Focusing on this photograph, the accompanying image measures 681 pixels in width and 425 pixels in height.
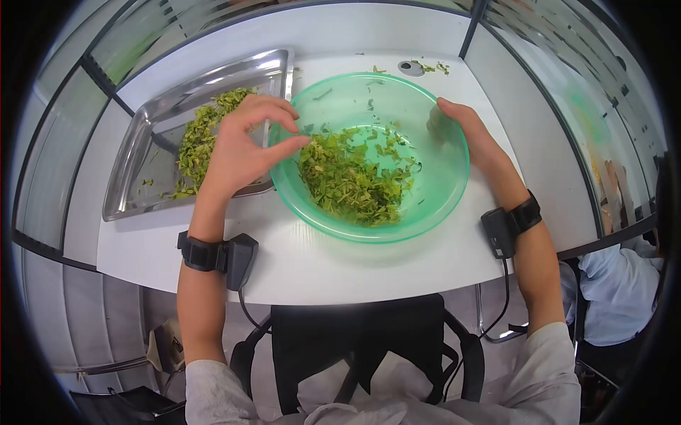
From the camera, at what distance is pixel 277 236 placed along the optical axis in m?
0.269

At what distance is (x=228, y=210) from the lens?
0.296 m

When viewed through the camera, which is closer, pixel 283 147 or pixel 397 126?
pixel 283 147

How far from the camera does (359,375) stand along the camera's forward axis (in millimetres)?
348

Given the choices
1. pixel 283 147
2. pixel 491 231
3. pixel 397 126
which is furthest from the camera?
pixel 397 126

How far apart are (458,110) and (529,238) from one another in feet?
0.635

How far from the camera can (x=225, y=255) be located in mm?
226

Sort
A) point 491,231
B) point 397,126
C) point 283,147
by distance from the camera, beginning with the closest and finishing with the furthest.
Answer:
point 283,147 < point 491,231 < point 397,126

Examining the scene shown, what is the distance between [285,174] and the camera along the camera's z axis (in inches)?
8.99

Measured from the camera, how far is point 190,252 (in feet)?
0.646

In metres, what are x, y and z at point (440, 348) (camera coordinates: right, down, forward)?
(0.231, 0.330, 0.390)

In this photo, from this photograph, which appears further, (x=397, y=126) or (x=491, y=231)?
(x=397, y=126)

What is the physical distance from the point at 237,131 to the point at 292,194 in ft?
0.279

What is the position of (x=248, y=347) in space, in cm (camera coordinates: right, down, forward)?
(-19.3, 29.1, 35.1)

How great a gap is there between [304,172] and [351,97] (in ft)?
0.564

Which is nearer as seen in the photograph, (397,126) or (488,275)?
(488,275)

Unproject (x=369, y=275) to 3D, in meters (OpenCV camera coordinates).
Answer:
(0.034, 0.083, 0.255)

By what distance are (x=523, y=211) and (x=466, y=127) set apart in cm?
13.5

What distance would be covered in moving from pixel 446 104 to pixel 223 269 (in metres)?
0.339

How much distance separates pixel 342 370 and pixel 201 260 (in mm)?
365

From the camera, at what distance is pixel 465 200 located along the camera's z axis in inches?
10.75

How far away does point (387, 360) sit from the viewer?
1.169ft

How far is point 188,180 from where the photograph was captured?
1.041 feet
